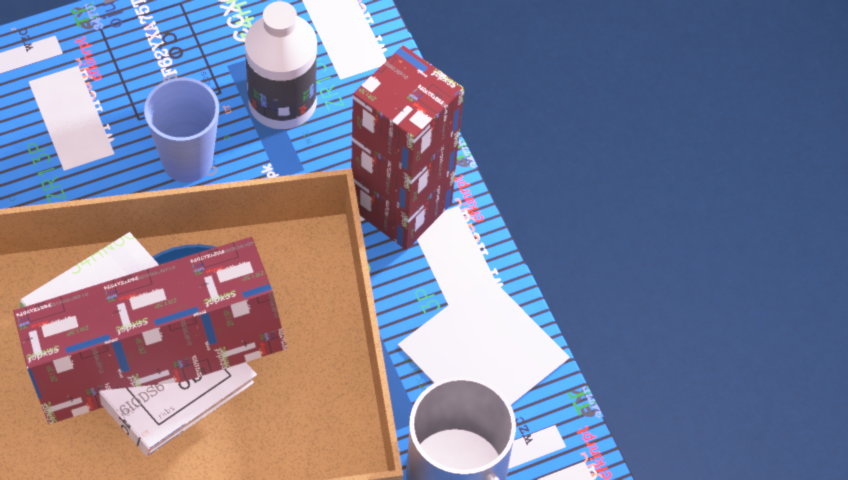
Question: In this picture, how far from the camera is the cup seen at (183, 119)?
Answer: The depth of the cup seen at (183, 119) is 1.97 metres.

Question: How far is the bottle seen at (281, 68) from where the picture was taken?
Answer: The photo places the bottle seen at (281, 68) at a depth of 1.93 metres.

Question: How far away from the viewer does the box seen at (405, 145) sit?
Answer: The distance between the lens and the box seen at (405, 145) is 1.81 metres.

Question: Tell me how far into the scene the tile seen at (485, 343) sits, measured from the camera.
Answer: From where the picture was taken, the tile seen at (485, 343) is about 1.91 metres away.

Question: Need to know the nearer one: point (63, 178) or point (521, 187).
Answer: In the comparison between point (63, 178) and point (521, 187), the closer to the camera is point (63, 178).

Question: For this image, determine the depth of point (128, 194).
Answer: The range from the camera to point (128, 194) is 1.89 metres.

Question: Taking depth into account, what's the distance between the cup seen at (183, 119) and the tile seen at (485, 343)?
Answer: The distance from the cup seen at (183, 119) to the tile seen at (485, 343) is 0.35 metres.

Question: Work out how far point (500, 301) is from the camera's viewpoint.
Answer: Point (500, 301) sits 1.93 metres from the camera.

